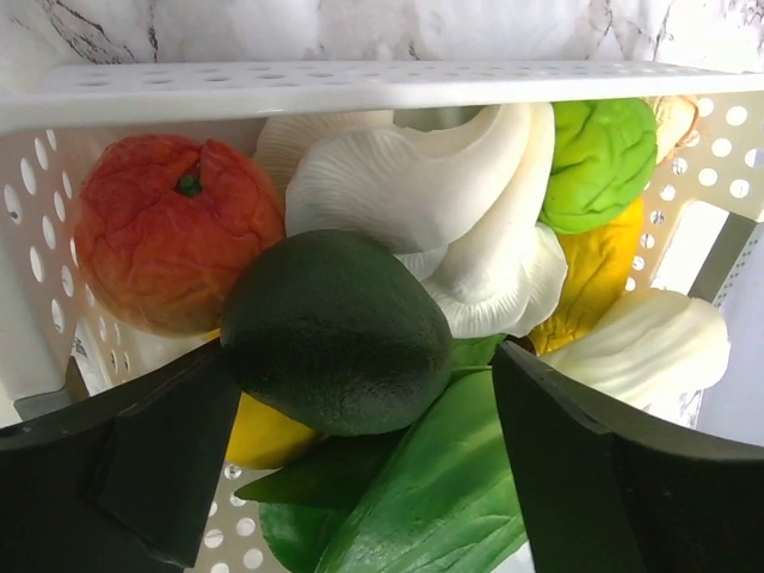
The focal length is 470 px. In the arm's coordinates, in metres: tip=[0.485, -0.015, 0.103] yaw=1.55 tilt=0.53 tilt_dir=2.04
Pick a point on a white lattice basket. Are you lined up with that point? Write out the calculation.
White lattice basket: at (56, 128)
Where the gripper would land: (365, 351)
Offset right in the picture: about -0.057 m
Offset up in the picture: about 0.079 m
Picture right, in the arm's axes = (cos(yaw), sin(yaw)) = (cos(1.55), sin(1.55)) = (0.021, 1.000)
Picture up, in the arm's axes = (-sin(yaw), cos(yaw)) = (-1.000, 0.021)
Move = offset right * picture right + offset up * picture up = -0.057 * (0.021, 1.000) + 0.079 * (-1.000, 0.021) = (-0.080, -0.055) m
Goal = tip + move = (0.485, -0.015) + (-0.080, -0.055) = (0.405, -0.070) m
Distance to move = sqrt((-0.080)^2 + (-0.055)^2) = 0.097 m
Lined up (within 0.02 m)? 0.097 >= 0.02, so no
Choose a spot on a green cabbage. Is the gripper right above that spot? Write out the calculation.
Green cabbage: at (605, 143)
Where the gripper would land: (365, 351)
Offset right in the picture: about 0.108 m
Offset up in the picture: about 0.045 m
Picture right, in the arm's axes = (cos(yaw), sin(yaw)) = (cos(1.55), sin(1.55)) = (0.021, 1.000)
Picture up, in the arm's axes = (-sin(yaw), cos(yaw)) = (-1.000, 0.021)
Move = offset right * picture right + offset up * picture up = 0.108 * (0.021, 1.000) + 0.045 * (-1.000, 0.021) = (-0.043, 0.109) m
Goal = tip + move = (0.485, -0.015) + (-0.043, 0.109) = (0.442, 0.094) m
Distance to move = sqrt((-0.043)^2 + 0.109^2) = 0.117 m
Lined up (within 0.02 m)? 0.117 >= 0.02, so no
